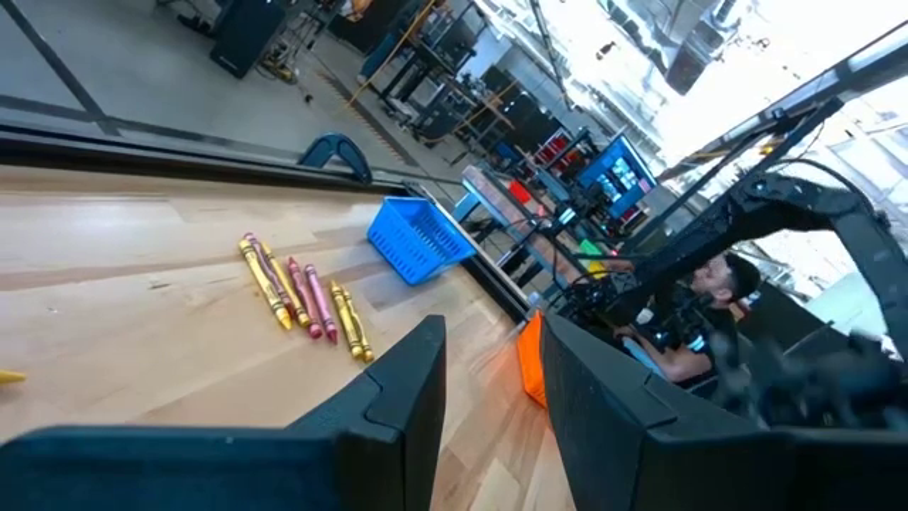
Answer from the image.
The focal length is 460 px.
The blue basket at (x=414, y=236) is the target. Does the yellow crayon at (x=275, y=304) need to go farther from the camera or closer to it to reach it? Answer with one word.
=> farther
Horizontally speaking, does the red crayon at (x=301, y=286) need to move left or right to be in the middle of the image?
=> right
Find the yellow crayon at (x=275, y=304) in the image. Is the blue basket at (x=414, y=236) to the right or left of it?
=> right
